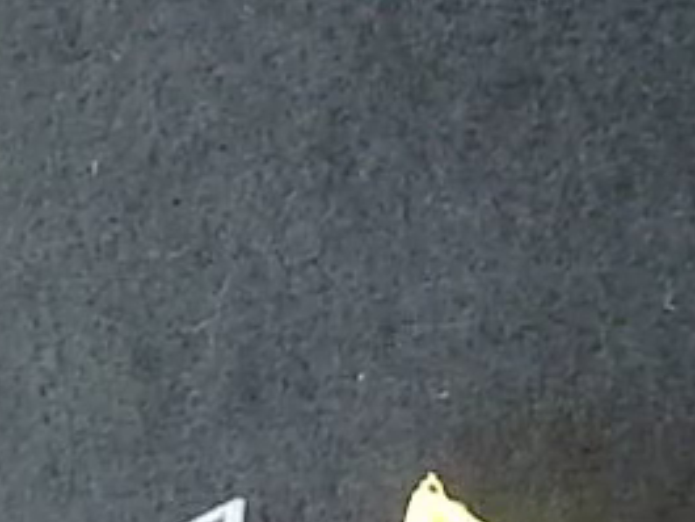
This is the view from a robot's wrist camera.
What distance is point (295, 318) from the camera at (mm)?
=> 171 mm
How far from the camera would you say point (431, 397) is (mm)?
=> 161 mm
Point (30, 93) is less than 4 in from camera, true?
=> no
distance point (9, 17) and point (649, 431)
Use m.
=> 0.126 m
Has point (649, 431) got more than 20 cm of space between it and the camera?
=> no
